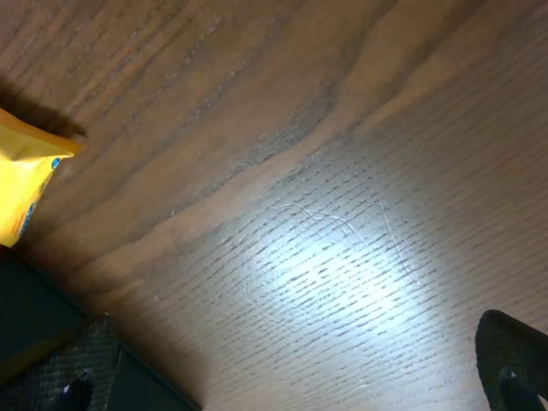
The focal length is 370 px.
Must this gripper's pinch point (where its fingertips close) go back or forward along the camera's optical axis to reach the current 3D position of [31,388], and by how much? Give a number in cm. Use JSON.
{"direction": "back", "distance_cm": 2.7}

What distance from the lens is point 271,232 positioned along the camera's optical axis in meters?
0.186

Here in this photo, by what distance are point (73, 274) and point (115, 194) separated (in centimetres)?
6.0

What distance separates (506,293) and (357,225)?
3.47 inches

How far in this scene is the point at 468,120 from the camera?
0.498 ft

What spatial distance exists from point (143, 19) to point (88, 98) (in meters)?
0.043

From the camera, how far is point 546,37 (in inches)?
5.34

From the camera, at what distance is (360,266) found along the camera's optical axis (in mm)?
189

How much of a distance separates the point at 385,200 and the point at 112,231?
0.455 feet

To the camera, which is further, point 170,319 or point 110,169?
point 170,319

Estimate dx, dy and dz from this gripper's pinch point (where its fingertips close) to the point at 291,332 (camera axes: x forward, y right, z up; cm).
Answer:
(11.8, 0.6, -3.9)

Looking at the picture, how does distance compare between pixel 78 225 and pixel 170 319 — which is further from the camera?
pixel 170 319

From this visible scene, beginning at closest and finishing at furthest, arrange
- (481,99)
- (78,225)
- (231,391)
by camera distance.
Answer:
(481,99) < (78,225) < (231,391)

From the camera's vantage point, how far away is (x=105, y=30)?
6.03 inches

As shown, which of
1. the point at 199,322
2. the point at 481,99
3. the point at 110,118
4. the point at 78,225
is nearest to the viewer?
the point at 481,99

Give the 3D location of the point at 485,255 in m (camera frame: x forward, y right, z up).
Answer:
(0.178, 0.105, -0.025)

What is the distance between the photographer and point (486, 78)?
0.144 metres

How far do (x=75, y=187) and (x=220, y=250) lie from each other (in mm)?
78

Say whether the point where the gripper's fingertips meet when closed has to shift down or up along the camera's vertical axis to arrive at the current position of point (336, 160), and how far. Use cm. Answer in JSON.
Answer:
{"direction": "up", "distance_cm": 5.5}

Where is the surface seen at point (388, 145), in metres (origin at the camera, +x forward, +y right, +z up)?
(0.160, 0.051, 0.026)

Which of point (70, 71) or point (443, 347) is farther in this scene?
point (443, 347)

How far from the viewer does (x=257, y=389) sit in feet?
0.774

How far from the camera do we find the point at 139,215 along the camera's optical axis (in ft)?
0.622

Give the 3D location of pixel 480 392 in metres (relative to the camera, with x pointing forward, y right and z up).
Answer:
(0.218, 0.125, -0.113)

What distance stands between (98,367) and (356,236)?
12.6 cm

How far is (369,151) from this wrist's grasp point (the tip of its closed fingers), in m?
0.097

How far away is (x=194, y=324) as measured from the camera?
8.57 inches
